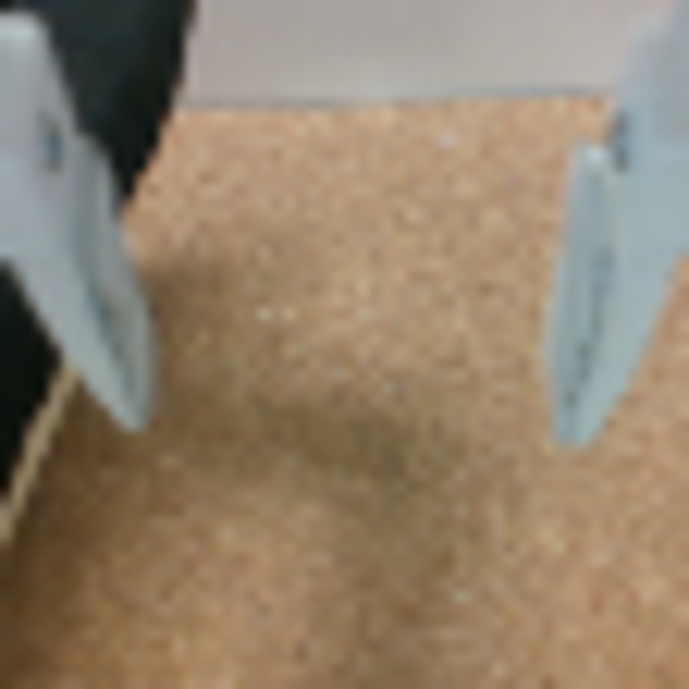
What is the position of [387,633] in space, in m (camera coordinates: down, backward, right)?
(0.074, -0.328, 0.011)

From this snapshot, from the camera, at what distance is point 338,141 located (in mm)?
466

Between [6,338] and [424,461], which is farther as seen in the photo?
[424,461]

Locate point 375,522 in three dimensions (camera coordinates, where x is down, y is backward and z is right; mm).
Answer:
(49, -352, 8)

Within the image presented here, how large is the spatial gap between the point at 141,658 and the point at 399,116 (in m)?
0.224

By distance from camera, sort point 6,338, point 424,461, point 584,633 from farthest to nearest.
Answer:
point 424,461, point 584,633, point 6,338

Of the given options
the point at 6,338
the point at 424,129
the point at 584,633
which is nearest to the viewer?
the point at 6,338

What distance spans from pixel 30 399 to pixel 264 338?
0.209 meters

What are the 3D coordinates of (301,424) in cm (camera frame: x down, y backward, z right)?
(2.4, -38.0, -1.3)

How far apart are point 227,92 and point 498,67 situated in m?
0.102

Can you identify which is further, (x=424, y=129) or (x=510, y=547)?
(x=424, y=129)

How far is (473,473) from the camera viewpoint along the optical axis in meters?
0.357

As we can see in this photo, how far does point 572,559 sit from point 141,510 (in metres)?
0.121

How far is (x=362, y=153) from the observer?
0.459 metres

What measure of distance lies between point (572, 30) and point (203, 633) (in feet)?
0.786

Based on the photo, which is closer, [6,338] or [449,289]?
[6,338]

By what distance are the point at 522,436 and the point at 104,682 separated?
0.130 m

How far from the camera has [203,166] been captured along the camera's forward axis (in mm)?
467

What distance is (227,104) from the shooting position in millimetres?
488

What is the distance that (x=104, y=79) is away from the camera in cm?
22.8

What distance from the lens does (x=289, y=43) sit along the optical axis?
1.528 ft

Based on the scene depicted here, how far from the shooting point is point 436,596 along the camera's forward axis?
33.3cm

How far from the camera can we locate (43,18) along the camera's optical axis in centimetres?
23.7
